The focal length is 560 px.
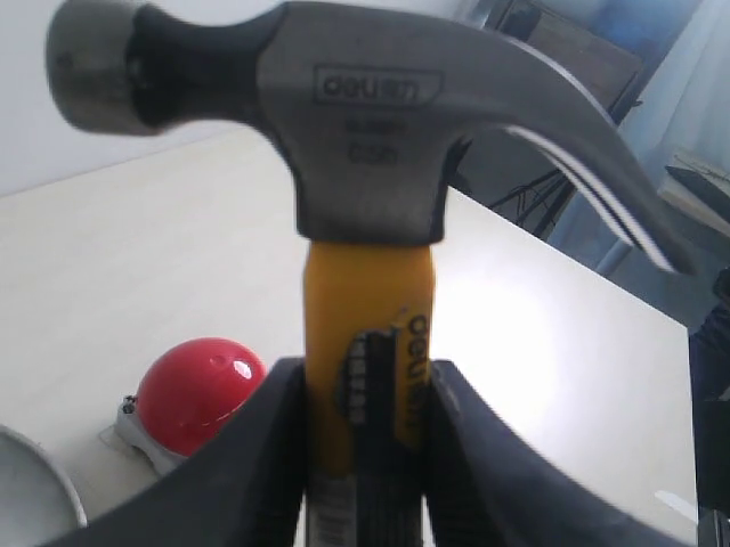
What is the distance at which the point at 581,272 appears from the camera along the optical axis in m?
0.896

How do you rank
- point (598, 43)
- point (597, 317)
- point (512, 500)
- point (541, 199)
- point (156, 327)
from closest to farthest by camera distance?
point (512, 500)
point (156, 327)
point (597, 317)
point (598, 43)
point (541, 199)

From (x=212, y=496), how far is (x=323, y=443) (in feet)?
0.114

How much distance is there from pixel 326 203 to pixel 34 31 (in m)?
0.499

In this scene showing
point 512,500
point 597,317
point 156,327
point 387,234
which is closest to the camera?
point 512,500

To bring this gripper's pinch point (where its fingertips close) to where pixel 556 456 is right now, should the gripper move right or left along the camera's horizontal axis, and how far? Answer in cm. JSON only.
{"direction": "right", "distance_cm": 18.4}

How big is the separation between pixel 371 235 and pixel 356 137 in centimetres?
1.6

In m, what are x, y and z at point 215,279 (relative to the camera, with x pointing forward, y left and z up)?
(0.558, 0.147, -0.031)

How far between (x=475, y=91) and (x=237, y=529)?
6.5 cm

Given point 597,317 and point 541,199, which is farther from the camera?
point 541,199

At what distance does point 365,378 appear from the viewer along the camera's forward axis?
0.094 metres

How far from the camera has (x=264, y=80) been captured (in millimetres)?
81

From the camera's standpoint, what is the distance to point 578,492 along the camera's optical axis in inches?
2.79

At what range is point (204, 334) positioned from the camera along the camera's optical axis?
1.630 feet

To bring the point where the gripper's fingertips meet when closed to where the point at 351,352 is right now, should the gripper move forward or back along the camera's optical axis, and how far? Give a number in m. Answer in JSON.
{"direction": "back", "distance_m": 0.026}

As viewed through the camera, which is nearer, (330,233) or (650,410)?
(330,233)

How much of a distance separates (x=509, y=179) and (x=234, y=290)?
248.1 cm

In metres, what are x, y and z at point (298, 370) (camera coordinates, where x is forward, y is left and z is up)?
(0.106, 0.012, -0.023)

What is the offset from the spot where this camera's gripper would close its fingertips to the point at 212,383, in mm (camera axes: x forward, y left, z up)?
(247, 99, -56)

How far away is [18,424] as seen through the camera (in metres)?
0.375

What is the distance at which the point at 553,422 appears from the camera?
0.583 metres

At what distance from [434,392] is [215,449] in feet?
0.129

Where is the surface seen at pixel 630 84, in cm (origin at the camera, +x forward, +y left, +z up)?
(221.5, -104.5, 63.9)

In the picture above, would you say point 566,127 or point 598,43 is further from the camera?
point 598,43

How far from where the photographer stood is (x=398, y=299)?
3.62 inches

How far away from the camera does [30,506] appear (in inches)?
12.91

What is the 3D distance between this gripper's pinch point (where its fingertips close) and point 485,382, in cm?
50.0
